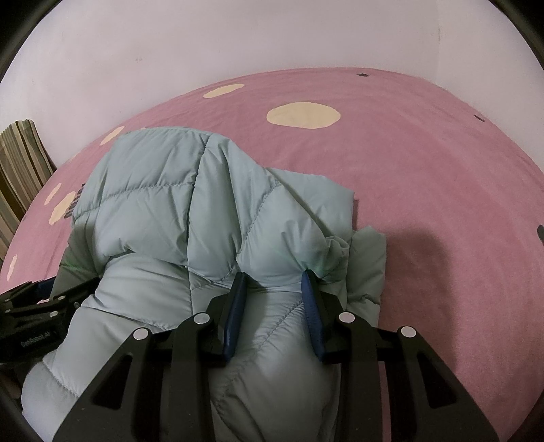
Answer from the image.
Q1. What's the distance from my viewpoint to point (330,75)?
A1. Looks like 413 mm.

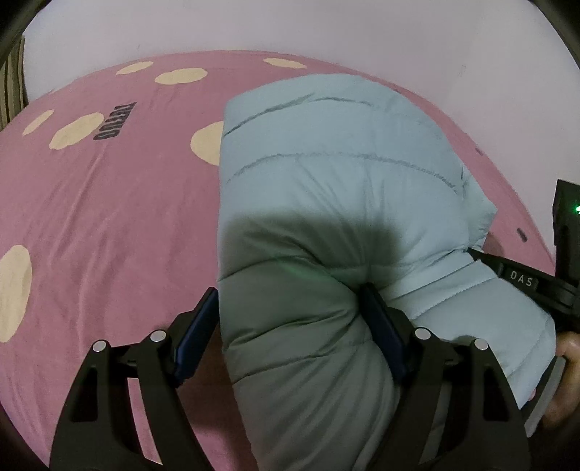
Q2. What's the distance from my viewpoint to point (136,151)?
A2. Looks like 172 mm.

